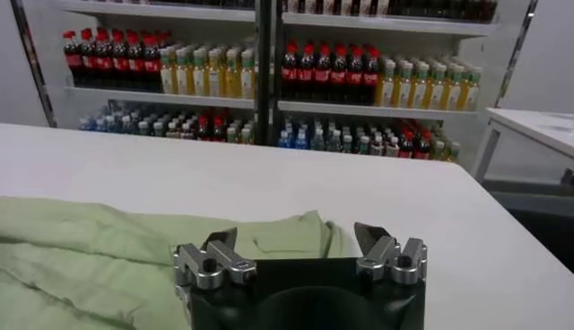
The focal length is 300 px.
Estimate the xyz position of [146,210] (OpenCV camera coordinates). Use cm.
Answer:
(-20.9, 6.1, 43.1)

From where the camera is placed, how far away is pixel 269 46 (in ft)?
3.842

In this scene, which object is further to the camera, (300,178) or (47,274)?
(300,178)

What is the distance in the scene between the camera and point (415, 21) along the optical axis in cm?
117.1

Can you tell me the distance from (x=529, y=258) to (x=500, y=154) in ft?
6.908

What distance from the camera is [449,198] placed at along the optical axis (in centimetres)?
51.2

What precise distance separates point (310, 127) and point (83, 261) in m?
1.270

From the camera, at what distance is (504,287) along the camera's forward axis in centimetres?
33.8

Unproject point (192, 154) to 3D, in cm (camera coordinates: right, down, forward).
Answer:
(-20.1, -2.8, 60.9)

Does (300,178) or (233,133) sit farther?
(233,133)

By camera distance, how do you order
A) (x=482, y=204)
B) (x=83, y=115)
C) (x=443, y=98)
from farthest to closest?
(x=83, y=115) → (x=443, y=98) → (x=482, y=204)

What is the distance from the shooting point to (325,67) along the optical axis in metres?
1.287

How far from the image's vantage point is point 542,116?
1089 mm

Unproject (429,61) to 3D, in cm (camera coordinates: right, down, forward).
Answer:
(63.7, -49.1, 135.5)

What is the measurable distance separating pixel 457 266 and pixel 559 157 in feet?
2.458

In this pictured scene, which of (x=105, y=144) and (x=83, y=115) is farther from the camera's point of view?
(x=83, y=115)

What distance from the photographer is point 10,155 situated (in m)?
0.561

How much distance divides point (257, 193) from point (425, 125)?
1.285m

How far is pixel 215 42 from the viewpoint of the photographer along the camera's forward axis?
1540 mm

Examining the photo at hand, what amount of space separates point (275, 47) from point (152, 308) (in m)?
1.106

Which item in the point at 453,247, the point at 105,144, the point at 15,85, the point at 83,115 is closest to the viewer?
the point at 453,247

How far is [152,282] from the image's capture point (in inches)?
12.36

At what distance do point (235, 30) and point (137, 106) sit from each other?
66.5 centimetres
